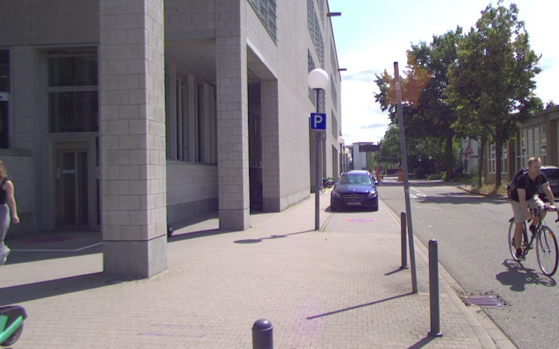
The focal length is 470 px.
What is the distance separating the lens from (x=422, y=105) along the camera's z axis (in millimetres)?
59386

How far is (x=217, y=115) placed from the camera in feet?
39.4

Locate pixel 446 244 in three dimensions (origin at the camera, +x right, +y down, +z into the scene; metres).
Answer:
(3.39, 1.37, 9.32)

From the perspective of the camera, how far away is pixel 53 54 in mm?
13256

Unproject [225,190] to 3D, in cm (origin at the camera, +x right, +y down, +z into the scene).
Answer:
(-132, 38, 1202)

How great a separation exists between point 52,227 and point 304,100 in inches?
639

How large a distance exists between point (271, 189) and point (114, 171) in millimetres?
10994

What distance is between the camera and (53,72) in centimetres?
1352

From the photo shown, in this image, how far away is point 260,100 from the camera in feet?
56.9

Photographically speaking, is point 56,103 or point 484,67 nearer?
point 56,103

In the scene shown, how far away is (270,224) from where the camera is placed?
12940 mm

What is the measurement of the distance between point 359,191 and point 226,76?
7.41 m

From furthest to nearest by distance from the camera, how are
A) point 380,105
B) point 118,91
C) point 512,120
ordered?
1. point 380,105
2. point 512,120
3. point 118,91

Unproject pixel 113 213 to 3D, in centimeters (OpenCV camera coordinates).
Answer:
(-225, 51, 667)

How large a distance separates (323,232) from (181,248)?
3.49 metres

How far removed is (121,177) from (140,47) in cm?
173

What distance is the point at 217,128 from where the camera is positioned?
11.9 meters

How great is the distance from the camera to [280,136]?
17680mm

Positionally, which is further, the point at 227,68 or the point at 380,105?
the point at 380,105

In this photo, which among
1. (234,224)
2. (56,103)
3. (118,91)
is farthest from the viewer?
(56,103)

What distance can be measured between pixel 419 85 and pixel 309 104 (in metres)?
32.4

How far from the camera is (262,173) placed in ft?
57.3
